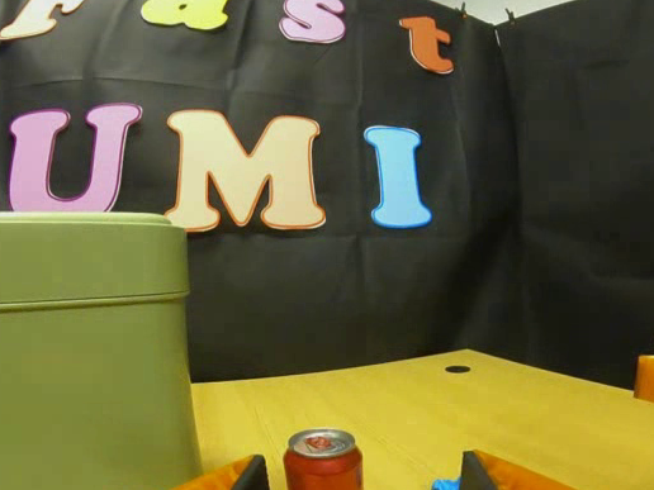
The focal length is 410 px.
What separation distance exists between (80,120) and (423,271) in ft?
2.838

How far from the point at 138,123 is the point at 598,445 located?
0.977 metres

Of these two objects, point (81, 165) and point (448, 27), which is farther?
point (448, 27)

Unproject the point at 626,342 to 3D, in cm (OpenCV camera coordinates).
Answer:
(72.2, 25.6, 74.7)

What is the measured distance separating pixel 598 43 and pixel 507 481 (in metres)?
1.300

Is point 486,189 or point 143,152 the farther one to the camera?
point 486,189

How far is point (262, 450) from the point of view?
0.418 meters

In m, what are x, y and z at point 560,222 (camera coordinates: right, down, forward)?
(0.611, -0.079, 0.929)

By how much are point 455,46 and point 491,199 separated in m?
0.590

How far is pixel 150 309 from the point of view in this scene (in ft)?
0.652

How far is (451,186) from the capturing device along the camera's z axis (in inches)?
38.68

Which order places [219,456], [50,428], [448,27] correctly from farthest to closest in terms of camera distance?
[448,27], [219,456], [50,428]

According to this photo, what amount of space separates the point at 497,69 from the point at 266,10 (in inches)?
29.34

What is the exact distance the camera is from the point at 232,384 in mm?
706

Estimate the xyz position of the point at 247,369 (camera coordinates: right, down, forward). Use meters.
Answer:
(-0.165, 0.281, 0.765)

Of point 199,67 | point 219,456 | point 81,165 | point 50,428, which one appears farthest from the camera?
point 199,67

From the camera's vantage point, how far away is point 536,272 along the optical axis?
3.170ft

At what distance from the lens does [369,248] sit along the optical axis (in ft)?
2.926

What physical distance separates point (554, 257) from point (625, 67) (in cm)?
67.1

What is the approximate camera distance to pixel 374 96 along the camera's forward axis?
3.149 feet

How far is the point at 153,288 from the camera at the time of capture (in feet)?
0.661

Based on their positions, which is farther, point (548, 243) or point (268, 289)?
point (548, 243)

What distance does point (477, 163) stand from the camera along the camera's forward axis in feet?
3.294
